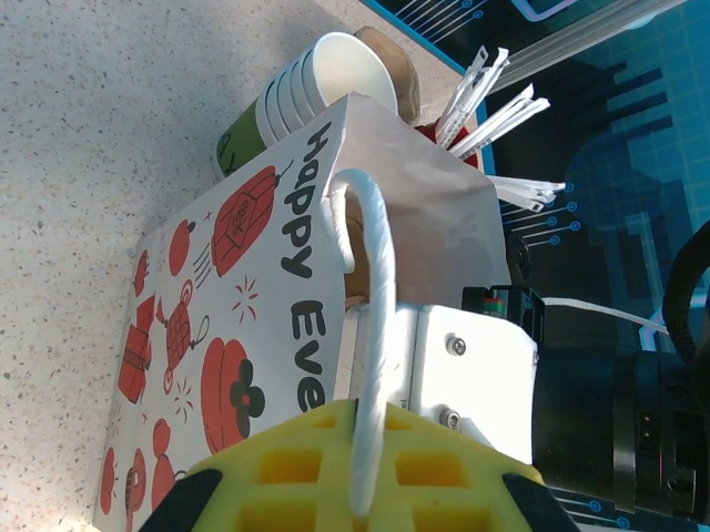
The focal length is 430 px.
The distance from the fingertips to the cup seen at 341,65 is thirty-one centimetres.
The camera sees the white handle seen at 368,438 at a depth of seven centimetres.
